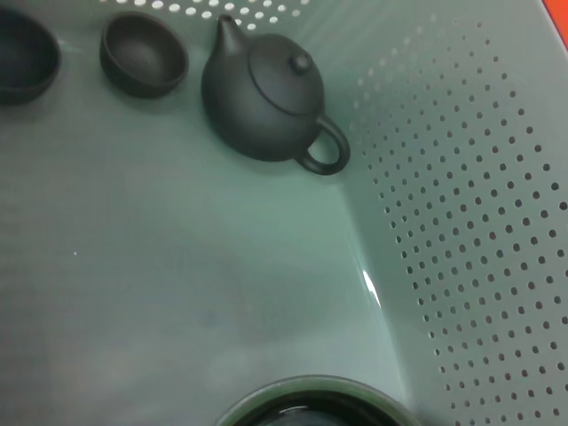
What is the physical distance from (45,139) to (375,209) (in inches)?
7.85

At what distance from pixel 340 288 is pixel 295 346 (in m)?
0.053

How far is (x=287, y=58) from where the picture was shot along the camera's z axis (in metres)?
0.318

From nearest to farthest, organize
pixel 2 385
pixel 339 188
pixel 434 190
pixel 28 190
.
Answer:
pixel 2 385, pixel 28 190, pixel 434 190, pixel 339 188

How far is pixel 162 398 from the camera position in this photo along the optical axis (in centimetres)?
26.2

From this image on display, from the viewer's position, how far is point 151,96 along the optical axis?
0.312 m

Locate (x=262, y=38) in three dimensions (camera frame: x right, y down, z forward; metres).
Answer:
(-0.016, -0.108, 0.329)

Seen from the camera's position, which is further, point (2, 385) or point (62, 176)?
point (62, 176)

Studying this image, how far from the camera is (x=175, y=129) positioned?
319 mm

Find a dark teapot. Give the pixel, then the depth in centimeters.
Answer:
(262, 89), 30.2 centimeters

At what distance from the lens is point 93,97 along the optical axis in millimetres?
300

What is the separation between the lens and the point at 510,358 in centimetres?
28.5

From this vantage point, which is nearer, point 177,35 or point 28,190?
point 28,190

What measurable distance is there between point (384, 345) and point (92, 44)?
0.253 meters

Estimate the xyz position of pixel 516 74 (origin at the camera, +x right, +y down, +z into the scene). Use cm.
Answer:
(11.2, -7.0, 26.8)

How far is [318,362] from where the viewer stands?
315 mm

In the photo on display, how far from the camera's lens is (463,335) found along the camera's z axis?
30.7 cm

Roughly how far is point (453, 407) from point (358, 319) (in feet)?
0.243
